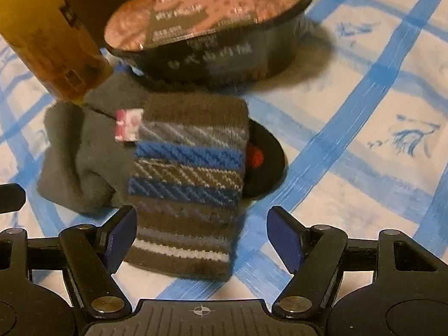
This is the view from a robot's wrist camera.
Before I go further, how long is the striped knit sock in mm?
146 millimeters
How far apart are the striped knit sock at pixel [186, 180] and the blue-checked sheet at pixel [402, 115] in real space, point to point in mm?
197 millimeters
Where along the depth axis is the blue-checked sheet, counting from the camera in mm?
243 millimeters
